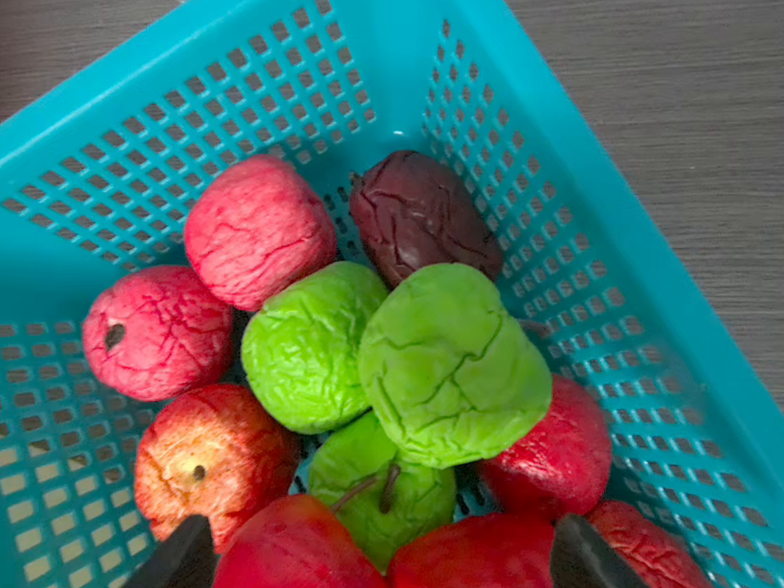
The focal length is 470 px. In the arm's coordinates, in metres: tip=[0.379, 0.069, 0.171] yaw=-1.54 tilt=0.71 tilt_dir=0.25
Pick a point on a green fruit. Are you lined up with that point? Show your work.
Green fruit: pixel (300, 339)
Going straight down, the gripper lands at: (437, 472)
Offset right in the image ≈ -0.057 m
Offset up in the image ≈ 0.044 m
Image right, in the arm's axes = (cos(yaw), sin(yaw)) = (cos(-1.54), sin(-1.54)) = (0.031, -1.000)
Image up, in the arm's axes = (-sin(yaw), cos(yaw)) = (1.000, 0.031)
Move = offset right × image right + offset up × image up = -0.057 × (0.031, -1.000) + 0.044 × (1.000, 0.031) = (0.042, 0.058) m
New position = tip + move = (0.379, 0.069) + (0.042, 0.058) = (0.421, 0.127) m
Length of the move = √(0.042² + 0.058²) = 0.072 m
Lined up (within 0.02 m)? 0.072 ≥ 0.02, so no
